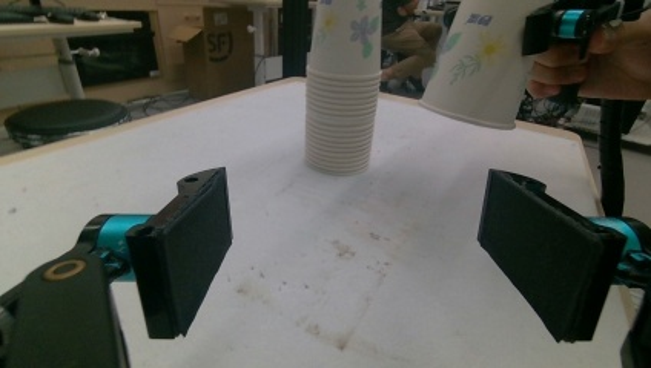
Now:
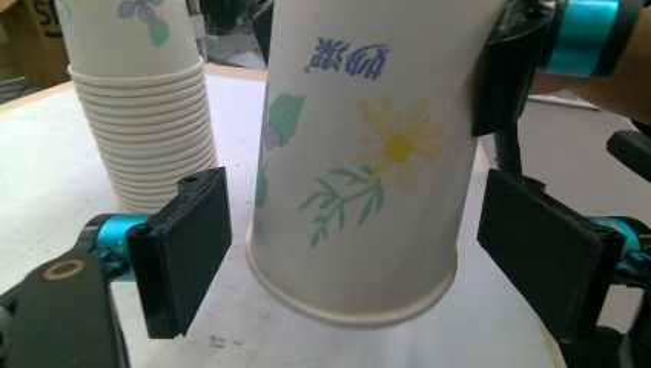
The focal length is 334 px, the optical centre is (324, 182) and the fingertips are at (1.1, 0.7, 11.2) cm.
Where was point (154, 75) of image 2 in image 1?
[357, 75]
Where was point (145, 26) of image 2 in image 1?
[361, 46]
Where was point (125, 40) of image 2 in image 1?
[349, 53]
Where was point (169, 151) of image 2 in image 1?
[353, 124]
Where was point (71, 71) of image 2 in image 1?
[309, 69]
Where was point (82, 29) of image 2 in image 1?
[327, 46]
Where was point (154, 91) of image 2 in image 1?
[355, 85]
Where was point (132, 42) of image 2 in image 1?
[352, 54]
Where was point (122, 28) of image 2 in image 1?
[349, 46]
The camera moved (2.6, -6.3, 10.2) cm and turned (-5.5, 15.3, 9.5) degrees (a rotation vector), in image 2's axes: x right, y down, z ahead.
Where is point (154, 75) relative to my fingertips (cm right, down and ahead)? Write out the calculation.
Match in image 1: (357, 75)
Lens distortion: small
Corrected for the turn = (357, 75) rotated by (5.5, -15.3, -9.5) degrees = (245, 40)
Disparity in x = 245 - 154 = 91 px
Pixels from centre = 245 - 324 = -79 px
Depth = (focal length × move right - pixels from centre × move ahead) / disparity = (334 × 2.6 - (-79) × 10.2) / 91 = (868.4 - (-805.8)) / 91 = 1674.2 / 91 = 18.4 cm
Right of the camera ≈ -9.5 cm
Down from the camera ≈ -6.0 cm
From the fingertips = (right, down, depth) - fingertips = (-9.5, -6.0, 18.4) - (1.1, 0.7, 11.2) = (-10.6, -6.7, 7.2) cm
If I closed now, would that point be between the fingertips? no
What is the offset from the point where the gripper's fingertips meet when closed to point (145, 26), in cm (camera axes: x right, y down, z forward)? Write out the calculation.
Match in image 1: (361, 46)
Lens distortion: small
Corrected for the turn = (361, 46) rotated by (5.5, -15.3, -9.5) degrees = (244, 8)
Disparity in x = 244 - 145 = 99 px
Pixels from centre = 244 - 324 = -80 px
Depth = (focal length × move right - pixels from centre × move ahead) / disparity = (334 × 2.6 - (-80) × 10.2) / 99 = (868.4 - (-816)) / 99 = 1684.4 / 99 = 17.0 cm
Right of the camera ≈ -9.2 cm
Down from the camera ≈ -8.1 cm
From the fingertips = (right, down, depth) - fingertips = (-9.2, -8.1, 17.0) - (1.1, 0.7, 11.2) = (-10.3, -8.8, 5.8) cm
If I closed now, would that point be between the fingertips? no
